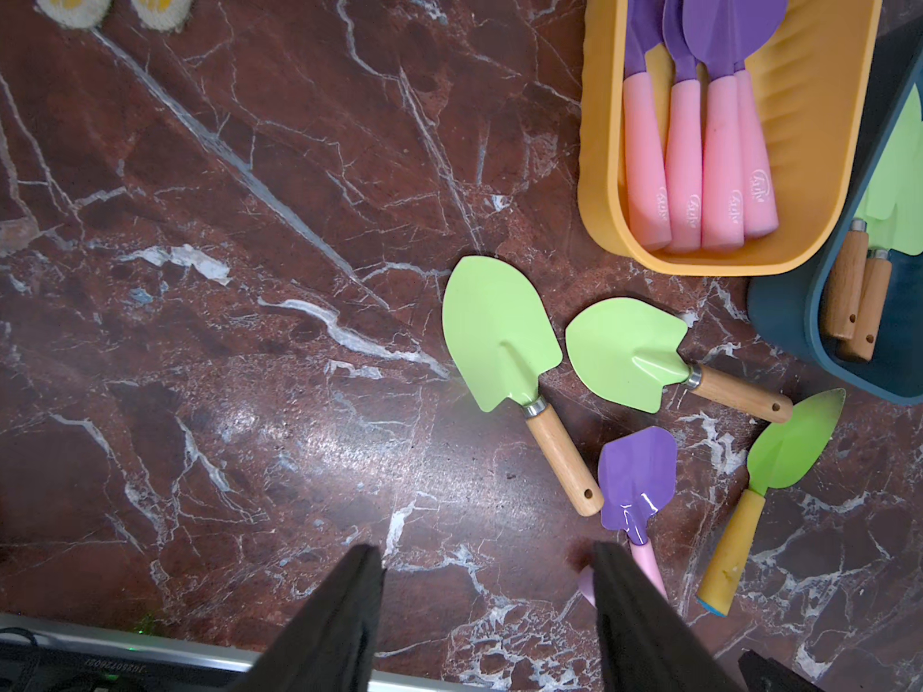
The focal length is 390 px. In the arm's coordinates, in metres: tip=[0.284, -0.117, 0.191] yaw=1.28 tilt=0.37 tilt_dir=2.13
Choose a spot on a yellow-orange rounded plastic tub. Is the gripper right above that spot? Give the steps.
Yellow-orange rounded plastic tub: at (808, 70)
Going straight down, the gripper lands at: (420, 371)
Offset right in the picture ≈ 0.252 m
Offset up in the picture ≈ 0.181 m
Picture right, in the arm's axes = (cos(yaw), sin(yaw)) = (cos(1.28), sin(1.28)) = (0.287, 0.958)
Picture up, in the arm's axes = (-sin(yaw), cos(yaw)) = (-0.958, 0.287)
Move = offset right × picture right + offset up × picture up = 0.252 × (0.287, 0.958) + 0.181 × (-0.958, 0.287) = (-0.101, 0.293) m
Target = tip + move = (0.284, -0.117) + (-0.101, 0.293) = (0.183, 0.176) m
Distance to move = √((-0.101)² + 0.293²) = 0.310 m
Lined up (within 0.02 m)? 0.310 ≥ 0.02, so no
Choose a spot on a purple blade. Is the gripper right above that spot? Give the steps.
Purple blade: at (639, 457)
Going straight down, the gripper lands at: (420, 371)
Offset right in the picture ≈ 0.164 m
Offset up in the picture ≈ -0.072 m
Picture right, in the arm's axes = (cos(yaw), sin(yaw)) = (cos(1.28), sin(1.28)) = (0.287, 0.958)
Picture up, in the arm's axes = (-sin(yaw), cos(yaw)) = (-0.958, 0.287)
Move = offset right × picture right + offset up × picture up = 0.164 × (0.287, 0.958) + (-0.072) × (-0.958, 0.287) = (0.116, 0.136) m
Target = tip + move = (0.284, -0.117) + (0.116, 0.136) = (0.400, 0.019) m
Distance to move = √(0.116² + 0.136²) = 0.179 m
Lined up (within 0.02 m)? 0.179 ≥ 0.02, so no
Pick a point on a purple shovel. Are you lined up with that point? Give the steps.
Purple shovel: at (727, 27)
Going straight down, the gripper lands at: (420, 371)
Offset right in the picture ≈ 0.198 m
Offset up in the picture ≈ 0.204 m
Picture right, in the arm's axes = (cos(yaw), sin(yaw)) = (cos(1.28), sin(1.28)) = (0.287, 0.958)
Picture up, in the arm's axes = (-sin(yaw), cos(yaw)) = (-0.958, 0.287)
Move = offset right × picture right + offset up × picture up = 0.198 × (0.287, 0.958) + 0.204 × (-0.958, 0.287) = (-0.139, 0.248) m
Target = tip + move = (0.284, -0.117) + (-0.139, 0.248) = (0.145, 0.131) m
Distance to move = √((-0.139)² + 0.248²) = 0.284 m
Lined up (within 0.02 m)? 0.284 ≥ 0.02, so no
